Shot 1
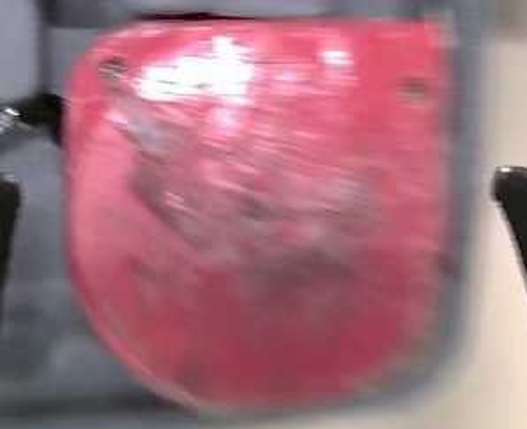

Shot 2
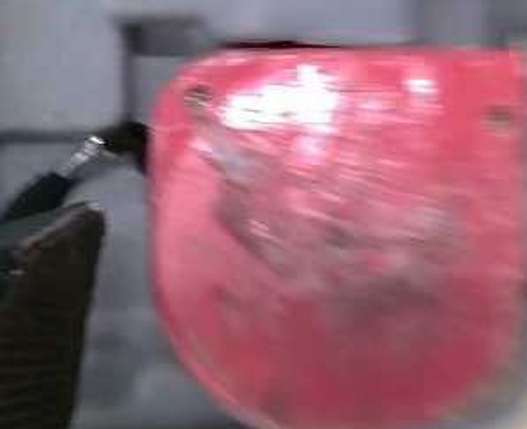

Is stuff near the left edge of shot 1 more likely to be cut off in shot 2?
no
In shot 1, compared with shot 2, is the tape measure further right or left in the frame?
left
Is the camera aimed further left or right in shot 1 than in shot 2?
right
